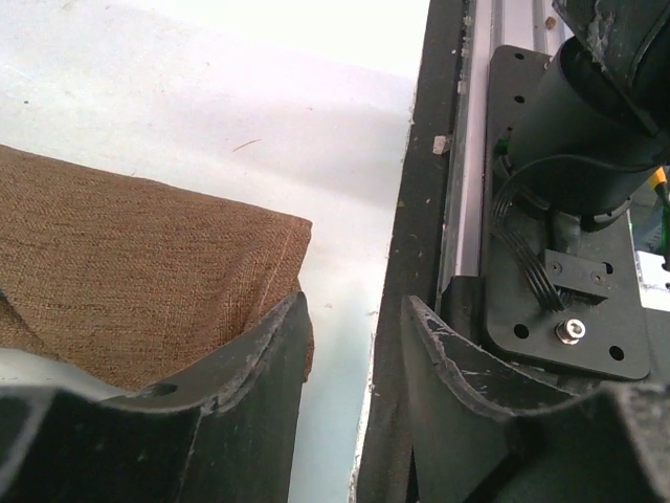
<question>is the camera less than 9 cm away from point [489, 267]
Reply YES or NO.</question>
<answer>NO</answer>
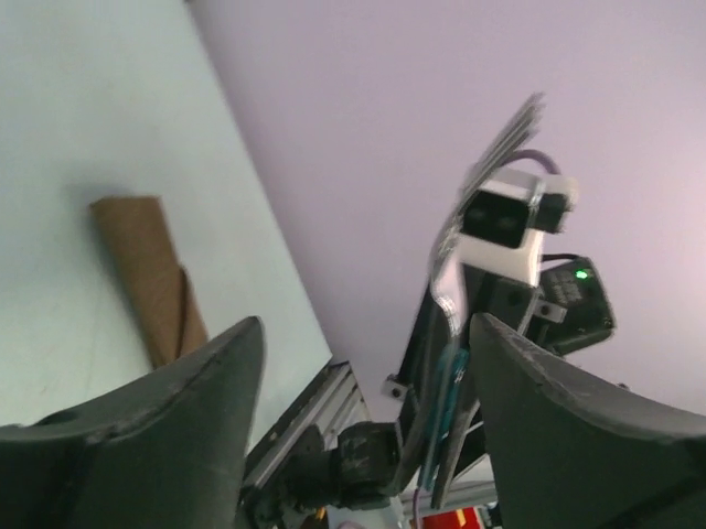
<question>is the camera less than 100 cm away from point [430, 29]
Reply YES or NO.</question>
<answer>YES</answer>
